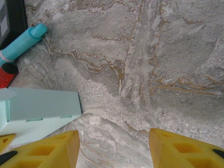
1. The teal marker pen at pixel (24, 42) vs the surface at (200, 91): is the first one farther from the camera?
Yes
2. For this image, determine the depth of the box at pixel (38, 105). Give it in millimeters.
180 millimeters
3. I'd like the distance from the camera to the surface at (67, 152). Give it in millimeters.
72 millimeters
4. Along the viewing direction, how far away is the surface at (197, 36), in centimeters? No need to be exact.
14 centimeters
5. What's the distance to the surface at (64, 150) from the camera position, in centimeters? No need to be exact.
7 centimeters
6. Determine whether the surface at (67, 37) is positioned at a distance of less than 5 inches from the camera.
No
